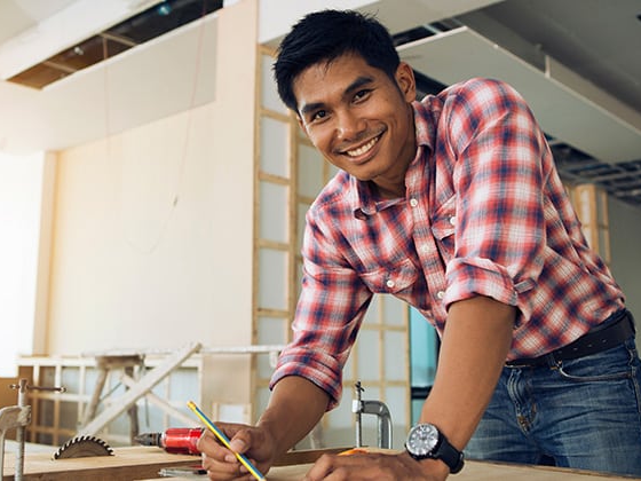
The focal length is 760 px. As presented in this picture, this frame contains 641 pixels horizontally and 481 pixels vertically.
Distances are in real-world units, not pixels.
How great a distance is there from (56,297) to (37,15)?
2.67 metres

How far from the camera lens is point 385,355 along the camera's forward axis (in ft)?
16.3

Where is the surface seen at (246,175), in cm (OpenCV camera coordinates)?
(-41, -36, 416)

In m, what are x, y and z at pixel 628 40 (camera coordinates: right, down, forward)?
(2.17, -1.41, 5.51)

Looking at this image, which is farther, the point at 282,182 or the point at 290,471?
the point at 282,182

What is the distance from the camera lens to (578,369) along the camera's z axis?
1193 mm

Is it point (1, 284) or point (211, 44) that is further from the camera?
point (1, 284)

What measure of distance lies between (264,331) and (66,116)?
125 inches

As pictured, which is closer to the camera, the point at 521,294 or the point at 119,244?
the point at 521,294

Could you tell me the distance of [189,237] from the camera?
5.93m

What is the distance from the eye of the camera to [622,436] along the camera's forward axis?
3.85 feet

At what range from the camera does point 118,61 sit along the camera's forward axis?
198 inches

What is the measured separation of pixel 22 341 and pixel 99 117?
232 centimetres

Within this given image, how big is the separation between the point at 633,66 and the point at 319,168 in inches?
114

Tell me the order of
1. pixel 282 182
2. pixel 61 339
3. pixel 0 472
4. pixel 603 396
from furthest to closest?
pixel 61 339, pixel 282 182, pixel 603 396, pixel 0 472

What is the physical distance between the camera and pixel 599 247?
7.93 m

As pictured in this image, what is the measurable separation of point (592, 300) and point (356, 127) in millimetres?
449

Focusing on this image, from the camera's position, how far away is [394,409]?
16.3 ft

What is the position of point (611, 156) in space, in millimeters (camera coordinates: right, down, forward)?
(2679, -776, 7207)

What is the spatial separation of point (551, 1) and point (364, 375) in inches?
104

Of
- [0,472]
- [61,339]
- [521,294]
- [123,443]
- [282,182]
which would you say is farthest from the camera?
[61,339]

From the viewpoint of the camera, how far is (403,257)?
47.9 inches

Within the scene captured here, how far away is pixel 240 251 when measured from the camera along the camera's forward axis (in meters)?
4.12
